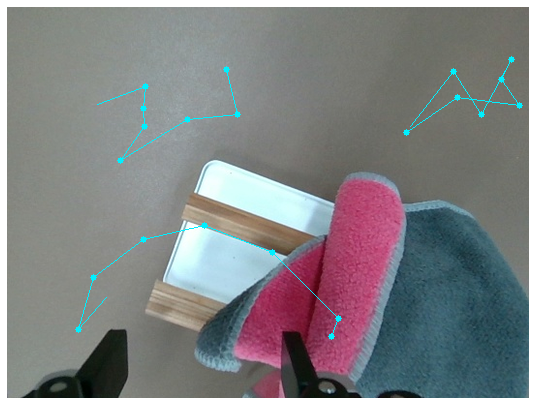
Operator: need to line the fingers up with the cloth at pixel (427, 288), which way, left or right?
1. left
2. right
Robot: 2. right
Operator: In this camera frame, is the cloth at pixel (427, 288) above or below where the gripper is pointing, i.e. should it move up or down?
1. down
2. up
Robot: 2. up
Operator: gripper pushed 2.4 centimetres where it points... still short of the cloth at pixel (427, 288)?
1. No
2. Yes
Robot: 1. No
